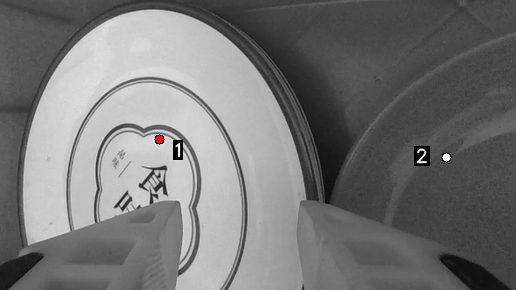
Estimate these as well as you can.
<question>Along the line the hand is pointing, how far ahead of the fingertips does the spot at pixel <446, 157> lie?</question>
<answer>0.8 inches</answer>
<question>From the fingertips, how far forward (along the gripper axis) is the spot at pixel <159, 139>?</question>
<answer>2.6 inches</answer>
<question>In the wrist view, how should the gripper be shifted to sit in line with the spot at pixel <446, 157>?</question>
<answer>right 2.6 inches / up 0.3 inches</answer>
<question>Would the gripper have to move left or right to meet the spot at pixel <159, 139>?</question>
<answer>left</answer>
